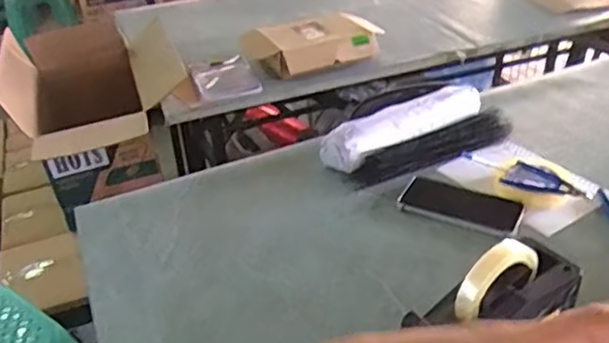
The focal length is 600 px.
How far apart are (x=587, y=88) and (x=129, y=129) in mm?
1026

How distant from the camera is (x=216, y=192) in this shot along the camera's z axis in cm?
93.4

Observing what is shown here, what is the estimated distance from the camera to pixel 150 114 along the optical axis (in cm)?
151.7

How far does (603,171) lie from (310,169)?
0.454m

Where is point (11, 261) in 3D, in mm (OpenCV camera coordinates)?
(-837, 255, 1701)

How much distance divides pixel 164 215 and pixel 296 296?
26.2cm

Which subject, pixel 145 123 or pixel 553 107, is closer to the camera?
pixel 553 107

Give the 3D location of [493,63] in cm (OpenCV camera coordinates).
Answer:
(70.7, -40.2, 222.9)

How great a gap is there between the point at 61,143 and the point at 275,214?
75.1 cm

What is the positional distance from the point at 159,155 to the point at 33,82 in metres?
0.567

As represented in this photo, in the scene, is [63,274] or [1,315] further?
[63,274]

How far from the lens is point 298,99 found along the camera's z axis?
1717 mm

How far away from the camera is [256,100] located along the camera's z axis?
64.48 inches

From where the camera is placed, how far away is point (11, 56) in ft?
5.551

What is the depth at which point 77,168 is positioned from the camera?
155.6 cm

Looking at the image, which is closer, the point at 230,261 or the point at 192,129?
the point at 230,261

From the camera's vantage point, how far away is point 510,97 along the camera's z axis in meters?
1.150

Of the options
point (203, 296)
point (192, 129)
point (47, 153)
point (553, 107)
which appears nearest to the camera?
point (203, 296)

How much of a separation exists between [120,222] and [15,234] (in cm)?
98.7

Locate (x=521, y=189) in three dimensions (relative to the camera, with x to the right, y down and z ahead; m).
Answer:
(0.324, 0.027, 0.890)

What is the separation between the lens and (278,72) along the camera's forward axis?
171.0 centimetres

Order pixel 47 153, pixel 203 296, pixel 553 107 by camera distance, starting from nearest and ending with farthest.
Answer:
pixel 203 296, pixel 553 107, pixel 47 153

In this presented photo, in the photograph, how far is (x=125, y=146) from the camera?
1.542 meters
